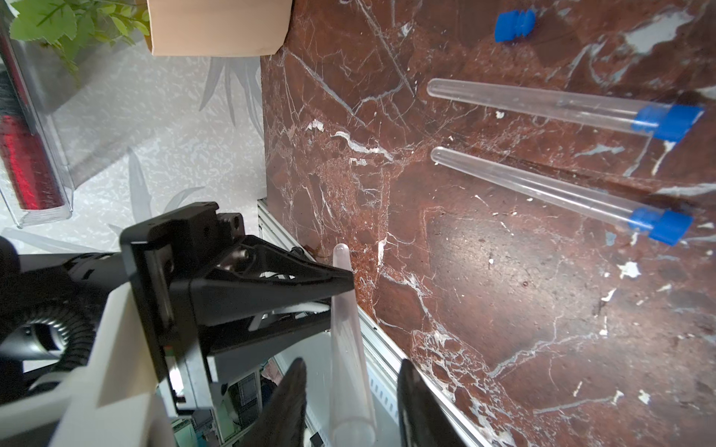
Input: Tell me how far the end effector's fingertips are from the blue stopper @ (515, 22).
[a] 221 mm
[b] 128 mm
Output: a
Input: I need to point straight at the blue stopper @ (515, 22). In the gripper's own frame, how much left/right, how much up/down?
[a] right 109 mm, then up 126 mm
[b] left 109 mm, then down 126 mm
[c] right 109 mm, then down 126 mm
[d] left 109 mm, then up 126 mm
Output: a
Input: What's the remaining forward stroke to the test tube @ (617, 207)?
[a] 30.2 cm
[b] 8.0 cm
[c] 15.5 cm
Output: b
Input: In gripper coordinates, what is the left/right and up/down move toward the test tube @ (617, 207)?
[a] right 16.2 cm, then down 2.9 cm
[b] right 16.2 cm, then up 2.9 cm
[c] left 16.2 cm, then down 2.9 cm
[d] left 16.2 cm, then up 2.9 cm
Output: b
